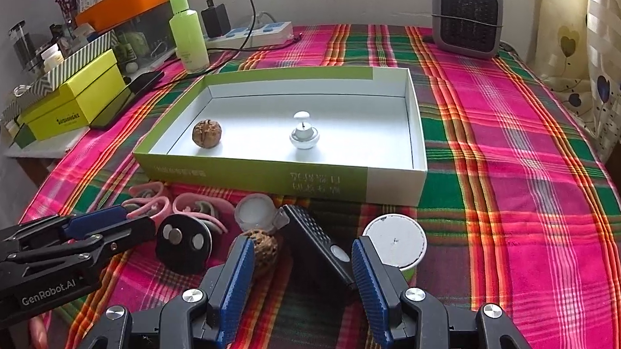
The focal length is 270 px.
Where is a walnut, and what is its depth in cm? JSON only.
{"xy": [206, 132], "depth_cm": 23.9}
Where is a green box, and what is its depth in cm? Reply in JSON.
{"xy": [369, 155], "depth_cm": 21.5}
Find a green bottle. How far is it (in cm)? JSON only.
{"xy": [191, 50], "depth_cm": 39.2}
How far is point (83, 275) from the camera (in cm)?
9.5
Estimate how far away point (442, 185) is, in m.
0.183
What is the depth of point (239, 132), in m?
0.264
